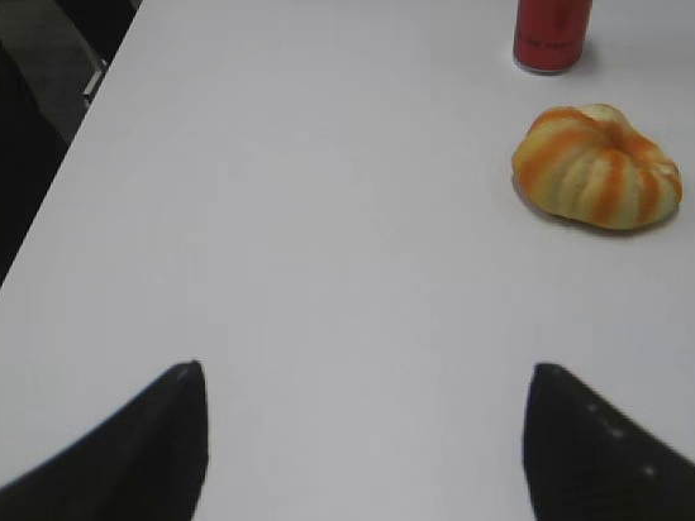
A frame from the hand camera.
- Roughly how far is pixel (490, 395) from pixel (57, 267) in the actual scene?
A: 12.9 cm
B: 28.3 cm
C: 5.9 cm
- B: 28.3 cm
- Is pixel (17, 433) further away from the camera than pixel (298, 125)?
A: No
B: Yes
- A: No
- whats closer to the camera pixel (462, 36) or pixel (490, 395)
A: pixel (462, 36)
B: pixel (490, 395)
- B: pixel (490, 395)
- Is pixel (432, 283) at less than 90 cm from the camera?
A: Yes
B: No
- A: Yes
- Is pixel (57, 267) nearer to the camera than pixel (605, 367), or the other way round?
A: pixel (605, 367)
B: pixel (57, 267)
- A: pixel (605, 367)
